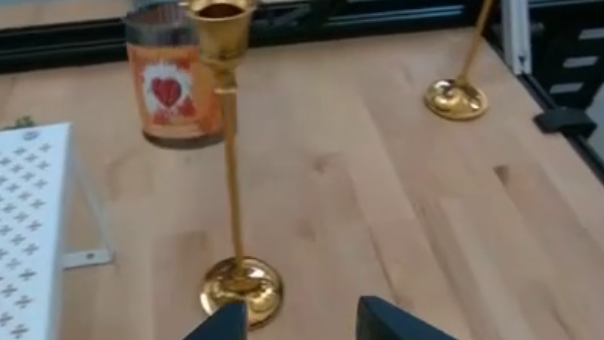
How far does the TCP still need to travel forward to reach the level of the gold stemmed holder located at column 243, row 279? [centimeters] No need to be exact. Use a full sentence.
The fingertips would draw level with the gold stemmed holder located at column 243, row 279 after a forward move of 25 centimeters.
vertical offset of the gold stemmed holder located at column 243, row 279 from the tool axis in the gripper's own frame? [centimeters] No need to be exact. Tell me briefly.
You'd move 11 centimeters down.
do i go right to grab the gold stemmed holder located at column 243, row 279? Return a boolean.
false
